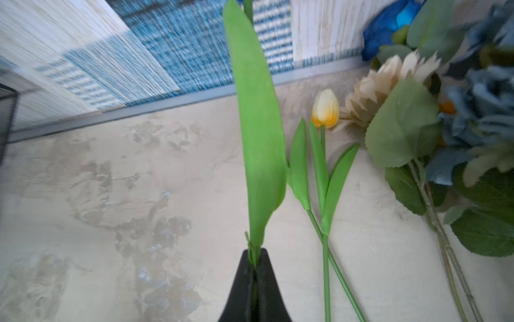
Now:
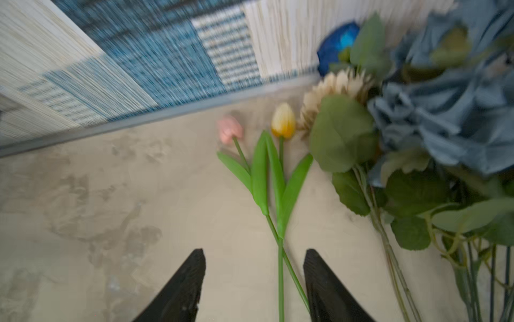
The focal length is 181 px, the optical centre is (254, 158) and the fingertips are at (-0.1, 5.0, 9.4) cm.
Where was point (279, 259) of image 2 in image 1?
[324, 258]
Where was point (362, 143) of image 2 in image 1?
[424, 136]
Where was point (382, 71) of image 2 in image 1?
[447, 55]
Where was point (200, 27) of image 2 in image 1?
out of view
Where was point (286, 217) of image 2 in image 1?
[331, 213]
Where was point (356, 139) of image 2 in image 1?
[418, 131]
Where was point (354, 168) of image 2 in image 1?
[411, 163]
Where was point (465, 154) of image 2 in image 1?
out of view
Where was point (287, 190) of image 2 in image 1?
[332, 184]
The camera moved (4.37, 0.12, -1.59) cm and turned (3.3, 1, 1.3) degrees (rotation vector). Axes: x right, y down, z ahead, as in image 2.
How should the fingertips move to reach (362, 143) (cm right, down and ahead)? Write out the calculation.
In image 1: (424, 136)
Lens distortion: small
With the camera's turn undone = (424, 136) rotated by (-3.3, -1, -1.3) degrees = (417, 143)
Shift in x = 417 - 362 = 55 px
Pixels from centre = 417 - 254 = 163 px
Depth = (focal length * move right - pixels from centre * move ahead) / shift = (181 * 4.37 - 163 * (-1.59)) / 55 = (790.97 - (-259.17)) / 55 = 1050.14 / 55 = 19.1 cm
Right of the camera = (x - centre x) * depth / focal length = (362 - 254) * 19.1 / 181 = 11.4 cm
Down from the camera = (y - centre y) * depth / focal length = (143 - 158) * 19.1 / 181 = -1.6 cm
Offset = (right, down, depth) - fingertips = (11.4, -1.6, 19.1) - (-0.1, 5.0, 9.4) = (11.5, -6.6, 9.7) cm
Would closing now pinch that exact spot? no
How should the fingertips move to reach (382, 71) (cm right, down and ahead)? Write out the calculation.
In image 1: (447, 55)
Lens distortion: small
With the camera's turn undone = (447, 55) rotated by (-3.3, -1, -1.3) degrees = (433, 66)
Shift in x = 433 - 382 = 51 px
Pixels from centre = 433 - 254 = 179 px
Depth = (focal length * move right - pixels from centre * move ahead) / shift = (181 * 4.37 - 179 * (-1.59)) / 51 = (790.97 - (-284.61)) / 51 = 1075.58 / 51 = 21.1 cm
Right of the camera ≈ 15.0 cm
Down from the camera ≈ -9.5 cm
Offset = (right, down, depth) - fingertips = (15.0, -9.5, 21.1) - (-0.1, 5.0, 9.4) = (15.1, -14.5, 11.7) cm
Would closing now pinch that exact spot? no
